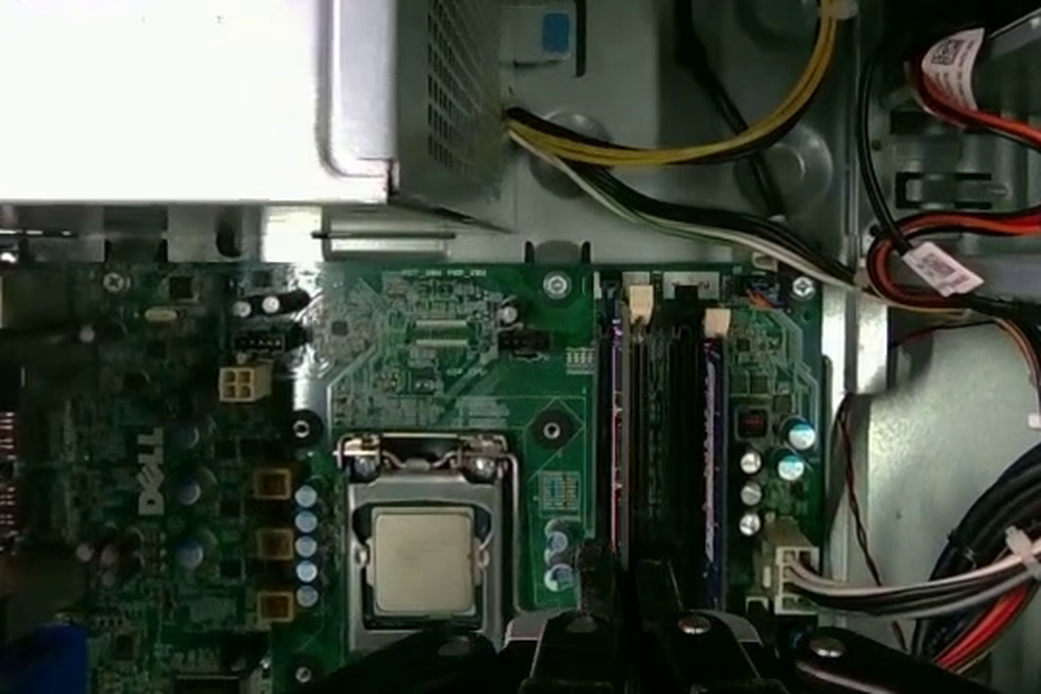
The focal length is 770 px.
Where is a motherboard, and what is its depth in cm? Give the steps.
Pixel: (293, 469)
Edges: (16, 495), (820, 488)
Apparent span = √((820 - 16)² + (495 - 488)²) = 804 px
Real span ≈ 24.1 cm
Distance = focal length × real span / apparent span = 770 × 24.1 / 804 = 23.1 cm
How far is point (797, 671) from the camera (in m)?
0.100
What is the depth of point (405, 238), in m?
0.231
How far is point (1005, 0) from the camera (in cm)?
16.1
